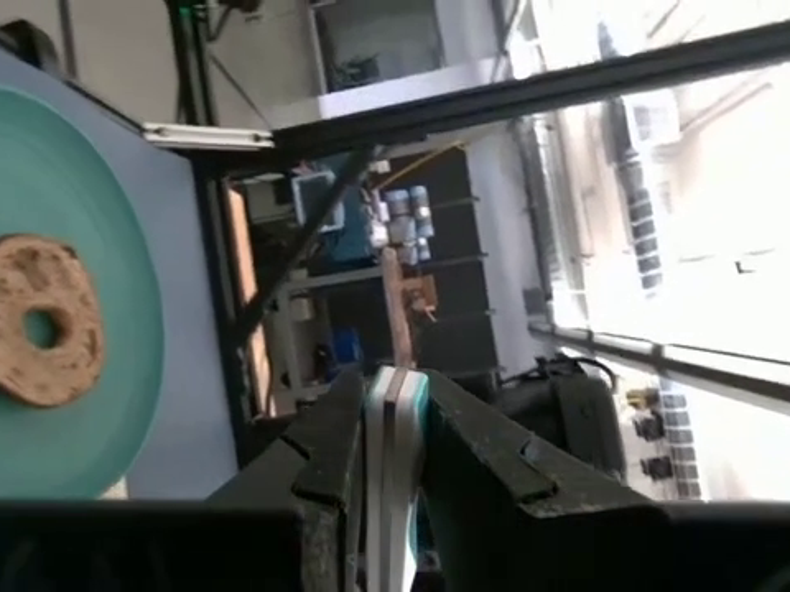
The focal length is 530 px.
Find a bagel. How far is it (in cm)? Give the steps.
Pixel: (25, 277)
Opposite edges: (30, 235), (30, 403)
Apparent size = 403 - 235 = 168 px
Actual size ≈ 9.7 cm
Distance = focal length * actual size / apparent size = 530 * 9.7 / 168 = 30.6 cm
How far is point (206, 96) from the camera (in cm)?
71.0
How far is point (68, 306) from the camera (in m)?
0.334
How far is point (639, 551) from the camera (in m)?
0.038
